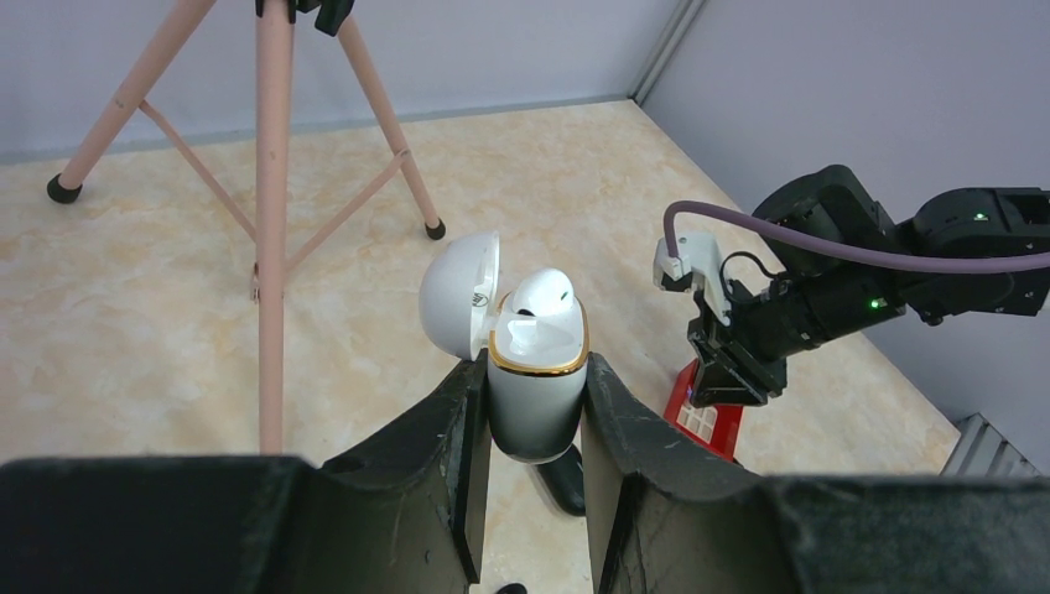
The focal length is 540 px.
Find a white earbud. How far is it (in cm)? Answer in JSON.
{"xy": [545, 297], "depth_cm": 11.7}
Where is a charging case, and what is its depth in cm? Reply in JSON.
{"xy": [538, 345], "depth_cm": 11.2}
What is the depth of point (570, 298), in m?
0.120
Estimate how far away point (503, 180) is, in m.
0.670
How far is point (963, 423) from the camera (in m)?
0.736
